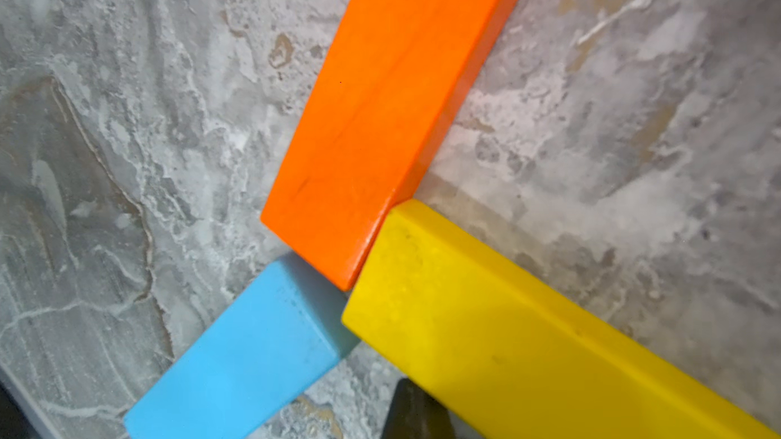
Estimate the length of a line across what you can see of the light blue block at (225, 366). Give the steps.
Actual size ~ 2.8 cm
Opposite edges: (198, 339), (273, 414)
Size in the image = sqrt((273 - 198)**2 + (414 - 339)**2) = 106 px
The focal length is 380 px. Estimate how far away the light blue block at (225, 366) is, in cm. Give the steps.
Depth = focal length * actual size / size in the image = 380 * 2.8 / 106 = 10.0 cm
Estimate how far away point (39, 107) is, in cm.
14.0
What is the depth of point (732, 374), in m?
0.073
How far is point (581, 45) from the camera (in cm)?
7.6
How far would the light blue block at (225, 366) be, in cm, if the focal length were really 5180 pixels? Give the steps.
Depth = focal length * actual size / size in the image = 5180 * 2.8 / 106 = 136.8 cm
